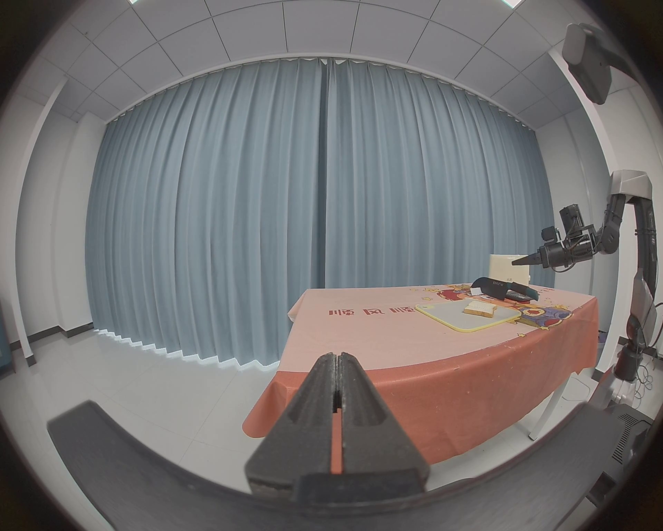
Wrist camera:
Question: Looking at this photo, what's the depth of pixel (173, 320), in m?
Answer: 1.22 m

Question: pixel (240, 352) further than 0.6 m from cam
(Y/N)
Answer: Y

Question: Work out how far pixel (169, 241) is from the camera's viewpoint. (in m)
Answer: 1.16 m

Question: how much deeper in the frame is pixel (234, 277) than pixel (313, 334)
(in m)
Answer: 0.90 m

